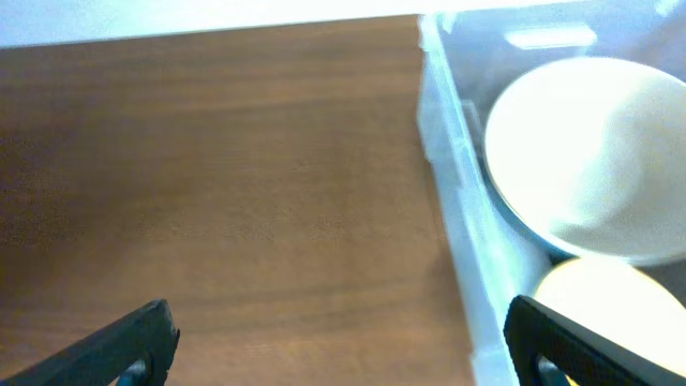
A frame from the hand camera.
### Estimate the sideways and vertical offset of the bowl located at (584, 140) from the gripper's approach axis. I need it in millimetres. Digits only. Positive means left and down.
(-261, 41)

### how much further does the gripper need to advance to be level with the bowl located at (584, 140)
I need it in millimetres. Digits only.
292

